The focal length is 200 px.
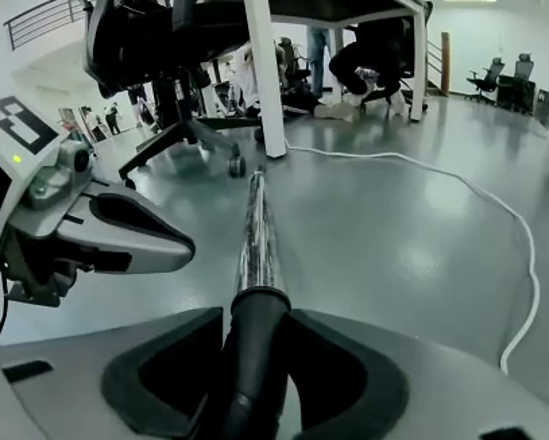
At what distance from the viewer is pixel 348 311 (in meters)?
0.25

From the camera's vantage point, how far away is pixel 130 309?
0.26 metres

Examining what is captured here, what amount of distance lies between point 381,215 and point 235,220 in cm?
30.7

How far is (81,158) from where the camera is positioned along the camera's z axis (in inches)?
4.62

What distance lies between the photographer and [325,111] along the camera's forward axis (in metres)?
1.26

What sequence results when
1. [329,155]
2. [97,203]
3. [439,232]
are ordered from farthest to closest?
[329,155] > [439,232] > [97,203]

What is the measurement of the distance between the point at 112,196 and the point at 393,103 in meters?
1.84

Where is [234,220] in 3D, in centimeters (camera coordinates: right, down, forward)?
(-8.7, 0.2, 43.2)

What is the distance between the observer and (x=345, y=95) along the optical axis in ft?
5.37

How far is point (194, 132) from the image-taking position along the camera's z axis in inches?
27.02

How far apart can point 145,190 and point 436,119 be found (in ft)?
6.08

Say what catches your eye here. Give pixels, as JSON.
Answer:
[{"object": "chrome tube", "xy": [258, 232]}]

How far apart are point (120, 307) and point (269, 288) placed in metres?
0.31

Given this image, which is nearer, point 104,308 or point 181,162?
point 104,308

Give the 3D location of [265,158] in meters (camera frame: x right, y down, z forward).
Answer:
(-0.033, -0.225, 0.723)

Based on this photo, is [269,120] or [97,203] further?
[269,120]

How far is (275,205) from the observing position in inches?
18.26

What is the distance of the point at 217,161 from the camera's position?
0.76 metres
